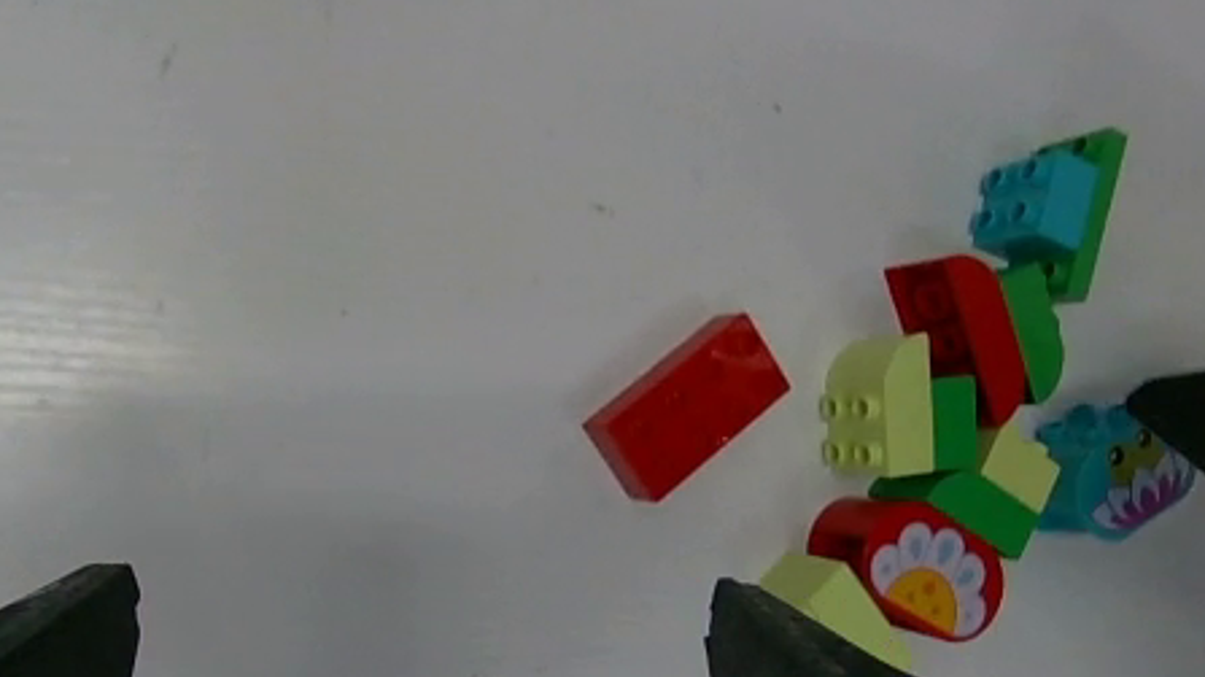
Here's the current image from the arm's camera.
Q: Depth estimate for the green lego located at <971, 497>, please. Give it in inches. Just the number.
A: 14.4
Q: Would a 0.9 inches slot accommodate the yellow-green lego located at <874, 403> widthwise? (yes/no)
A: No.
Q: camera to the yellow-green lego located at <874, 403> distance pls
Give it in inches. Just the number.
A: 13.9
